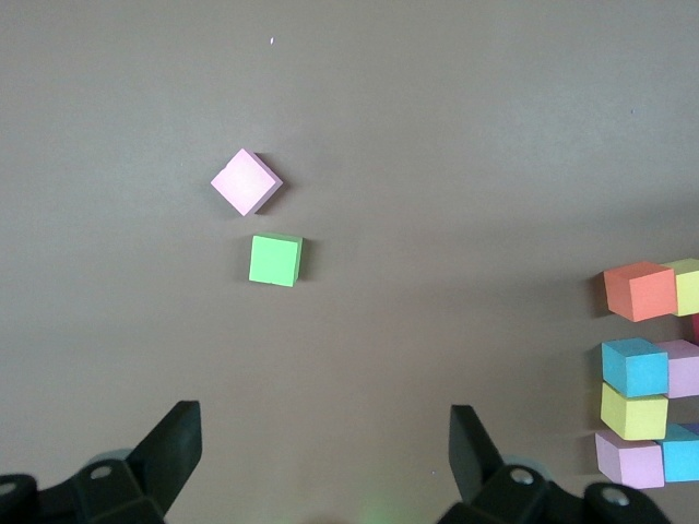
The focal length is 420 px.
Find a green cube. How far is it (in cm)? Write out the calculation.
Location: (275, 261)
Opposite edges: (273, 284), (278, 234)
Span in the image = √((278 − 273)² + (284 − 234)²) = 50 px
Physical span ≈ 6.7 cm
Depth = focal length × physical span / span in the image = 420 × 6.7 / 50 = 56.3 cm
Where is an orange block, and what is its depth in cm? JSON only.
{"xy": [641, 288], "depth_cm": 55.2}
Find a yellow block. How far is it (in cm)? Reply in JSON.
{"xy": [637, 419], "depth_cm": 59.7}
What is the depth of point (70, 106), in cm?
57.7
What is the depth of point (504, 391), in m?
0.65
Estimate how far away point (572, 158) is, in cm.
59.3
